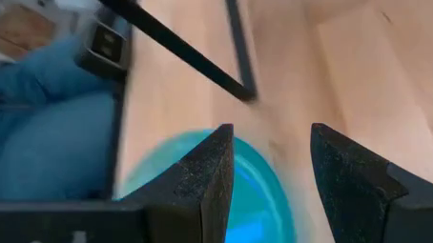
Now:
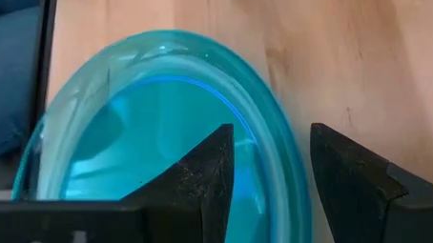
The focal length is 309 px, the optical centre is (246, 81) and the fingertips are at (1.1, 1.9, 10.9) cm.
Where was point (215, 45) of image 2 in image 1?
[238, 140]
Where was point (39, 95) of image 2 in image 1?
[113, 172]
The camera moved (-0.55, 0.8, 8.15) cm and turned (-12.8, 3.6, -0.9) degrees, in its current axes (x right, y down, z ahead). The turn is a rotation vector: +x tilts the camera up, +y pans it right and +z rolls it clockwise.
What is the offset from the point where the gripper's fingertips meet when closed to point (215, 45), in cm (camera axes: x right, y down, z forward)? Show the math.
Same point in image 1: (238, 140)
Lens distortion: small
Without the rotation = (238, 140) rotated by (12.8, -3.6, 0.9) degrees = (218, 70)
Shift in y = 70 - 45 = 25 px
Pixels from centre = 70 - 81 = -11 px
Depth = (focal length * move down - pixels from centre * move ahead) / shift = (309 * 0.8 - (-11) * 8.15) / 25 = (247.2 - (-89.65)) / 25 = 336.85 / 25 = 13.5 cm
Right of the camera = (x - centre x) * depth / focal length = (215 - 246) * 13.5 / 309 = -1.4 cm
Down from the camera = (y - centre y) * depth / focal length = (45 - 81) * 13.5 / 309 = -1.6 cm
Offset = (right, down, depth) - fingertips = (-1.4, -1.6, 13.5) - (1.1, 1.9, 10.9) = (-2.5, -3.5, 2.6) cm
If I closed now, would that point be between the fingertips? no
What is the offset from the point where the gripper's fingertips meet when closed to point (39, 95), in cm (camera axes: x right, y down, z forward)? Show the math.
Same point in image 1: (113, 172)
Lens distortion: small
Without the rotation = (113, 172) rotated by (12.8, -3.6, 0.9) degrees = (94, 100)
Shift in x = 94 - 39 = 55 px
Pixels from centre = 94 - 246 = -152 px
Depth = (focal length * move right - pixels from centre * move ahead) / shift = (309 * (-0.55) - (-152) * 8.15) / 55 = (-169.95 - (-1238.8)) / 55 = 1068.85 / 55 = 19.4 cm
Right of the camera = (x - centre x) * depth / focal length = (39 - 246) * 19.4 / 309 = -13.0 cm
Down from the camera = (y - centre y) * depth / focal length = (95 - 81) * 19.4 / 309 = 0.9 cm
Offset = (right, down, depth) - fingertips = (-13.0, 0.9, 19.4) - (1.1, 1.9, 10.9) = (-14.1, -1.0, 8.5) cm
If I closed now, would that point be between the fingertips? no
